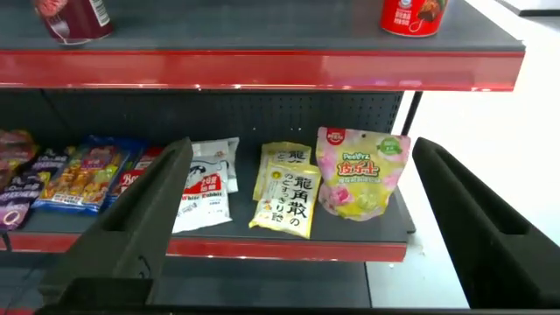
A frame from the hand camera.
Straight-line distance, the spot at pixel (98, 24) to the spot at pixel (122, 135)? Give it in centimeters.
54.7
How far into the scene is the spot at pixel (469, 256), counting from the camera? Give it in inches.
3.5
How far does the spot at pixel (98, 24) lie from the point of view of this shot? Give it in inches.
12.5
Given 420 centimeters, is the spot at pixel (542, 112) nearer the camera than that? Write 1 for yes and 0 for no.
1
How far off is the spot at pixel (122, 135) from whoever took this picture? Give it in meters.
0.802
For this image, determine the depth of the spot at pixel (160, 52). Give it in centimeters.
30.7
